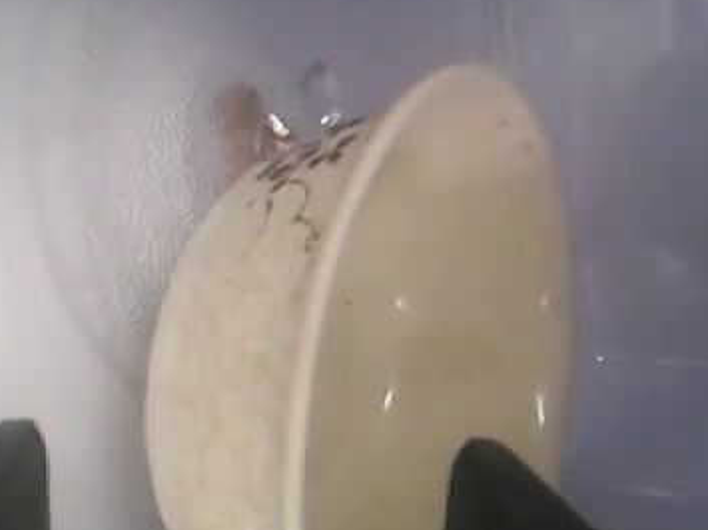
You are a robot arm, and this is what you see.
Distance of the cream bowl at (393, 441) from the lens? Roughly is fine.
0.22 meters or so.
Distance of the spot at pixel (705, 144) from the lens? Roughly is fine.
0.35 meters or so.
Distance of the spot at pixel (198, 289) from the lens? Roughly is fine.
0.16 meters or so.
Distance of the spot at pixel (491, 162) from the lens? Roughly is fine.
0.21 meters or so.
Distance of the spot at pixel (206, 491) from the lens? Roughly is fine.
0.15 meters or so.
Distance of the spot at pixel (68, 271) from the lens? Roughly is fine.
0.18 meters or so.
